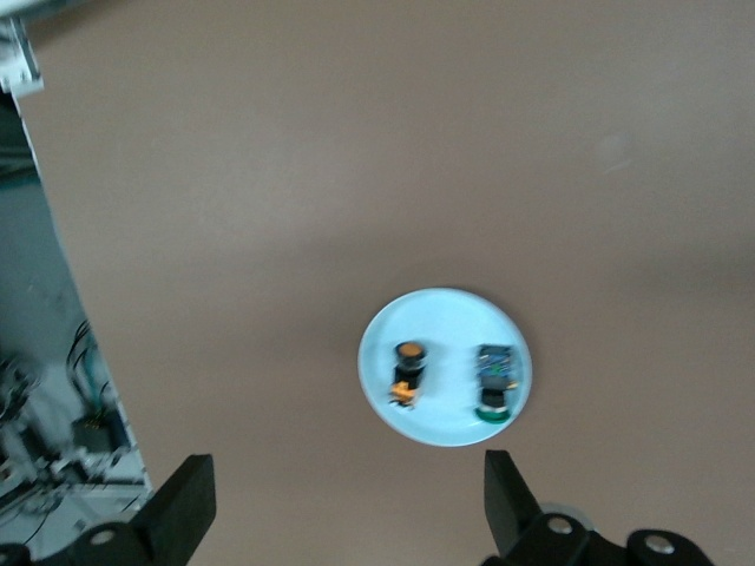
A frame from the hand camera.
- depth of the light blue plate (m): 0.490
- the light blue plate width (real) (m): 0.186
